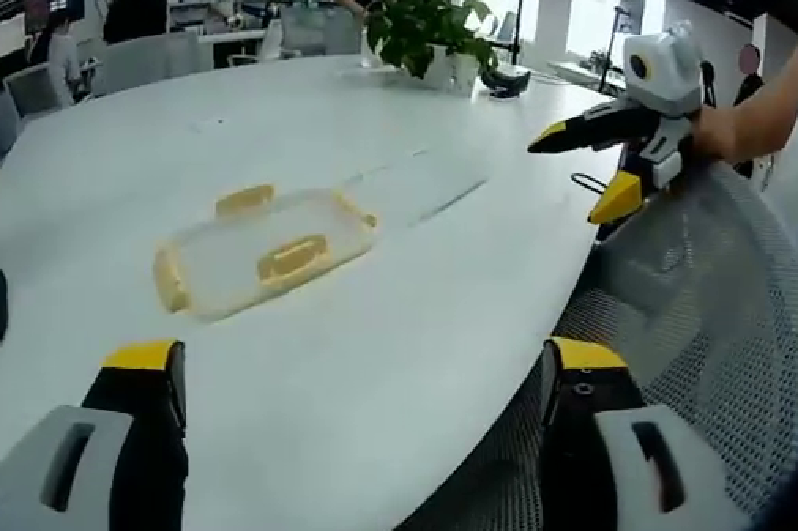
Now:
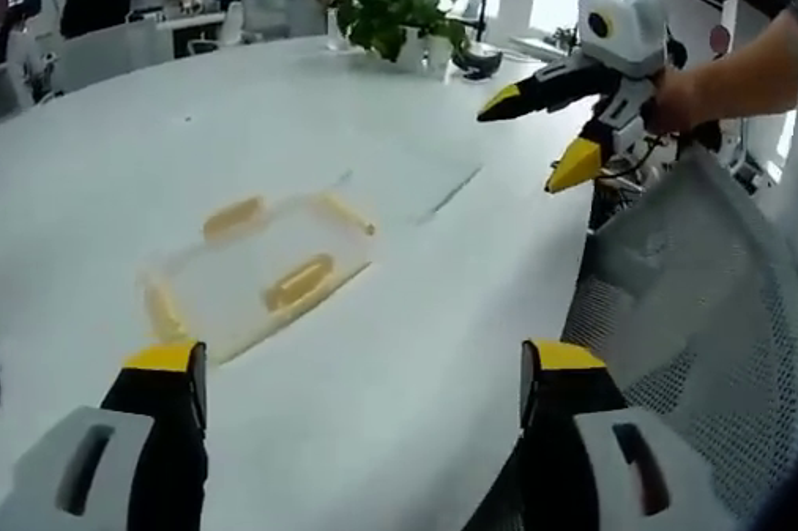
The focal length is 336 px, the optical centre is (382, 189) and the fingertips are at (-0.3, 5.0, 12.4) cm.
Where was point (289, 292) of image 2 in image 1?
[282, 262]
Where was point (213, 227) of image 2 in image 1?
[225, 207]
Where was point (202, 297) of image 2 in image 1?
[205, 265]
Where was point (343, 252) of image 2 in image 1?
[340, 238]
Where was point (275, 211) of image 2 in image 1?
[284, 201]
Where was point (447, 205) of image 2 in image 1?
[452, 207]
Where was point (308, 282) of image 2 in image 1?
[301, 257]
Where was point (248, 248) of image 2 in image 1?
[253, 228]
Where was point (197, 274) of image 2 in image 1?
[204, 246]
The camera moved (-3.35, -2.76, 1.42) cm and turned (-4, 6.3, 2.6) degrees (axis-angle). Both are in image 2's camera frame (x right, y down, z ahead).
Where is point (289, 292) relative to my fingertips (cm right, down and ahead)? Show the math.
In image 1: (282, 262)
Lens distortion: small
Corrected for the turn = (282, 262) rotated by (4, -6.3, -2.6) degrees = (245, 246)
Parallax in y = 246 − 292 = -46 px
Pixels from centre = 246 − 189 = 57 px
Depth = (focal length × move down − pixels from centre × move ahead) ÷ parallax = (336 × (-2.76) − 57 × 1.42) ÷ (-46) = (-927.36 − 80.94) ÷ (-46) = -1008.3 ÷ (-46) = 21.9 cm
Right of the camera ≈ -6.5 cm
Down from the camera ≈ 7.2 cm
From the fingertips = (right, down, depth) − fingertips = (-6.5, 7.2, 21.9) − (-0.3, 5.0, 12.4) = (-6.2, 2.2, 9.5) cm
Between the fingers? no
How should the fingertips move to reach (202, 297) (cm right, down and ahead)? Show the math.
In image 1: (205, 265)
Lens distortion: too large to triangulate
Estimated depth ≈ 21.9 cm
Right of the camera ≈ -13.7 cm
Down from the camera ≈ 8.2 cm
From the fingertips = (right, down, depth) − fingertips = (-13.7, 8.2, 21.9) − (-0.3, 5.0, 12.4) = (-13.4, 3.2, 9.5) cm
Between the fingers? no
